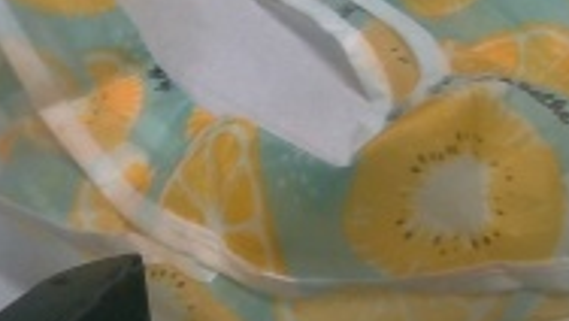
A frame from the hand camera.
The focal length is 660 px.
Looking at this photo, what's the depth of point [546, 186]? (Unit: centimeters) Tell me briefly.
Approximately 12.6 centimeters.
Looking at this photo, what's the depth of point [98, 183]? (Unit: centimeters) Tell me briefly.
Approximately 19.7 centimeters.
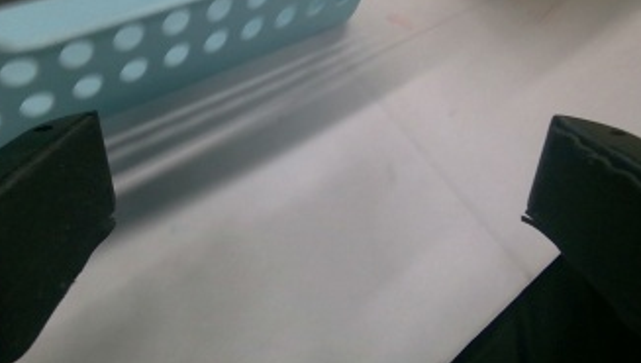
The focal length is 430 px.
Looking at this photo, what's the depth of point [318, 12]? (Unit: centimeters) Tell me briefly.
Approximately 17.0 centimeters.
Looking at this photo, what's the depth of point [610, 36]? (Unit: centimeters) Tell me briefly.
Approximately 24.0 centimeters.
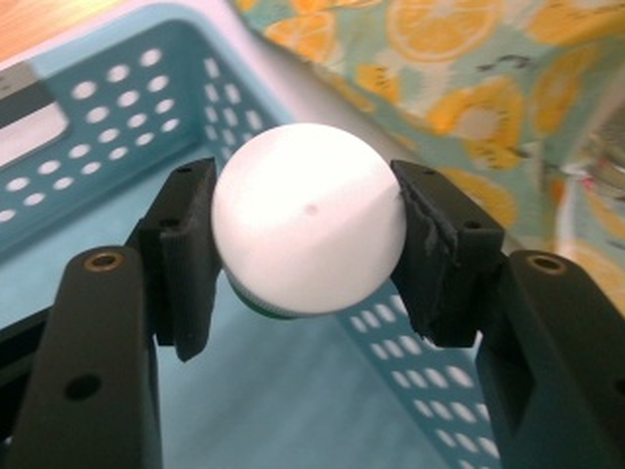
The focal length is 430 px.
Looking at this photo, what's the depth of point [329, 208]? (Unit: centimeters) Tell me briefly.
Approximately 8.0 centimeters.
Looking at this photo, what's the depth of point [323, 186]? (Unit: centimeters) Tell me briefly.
Approximately 8.1 centimeters.
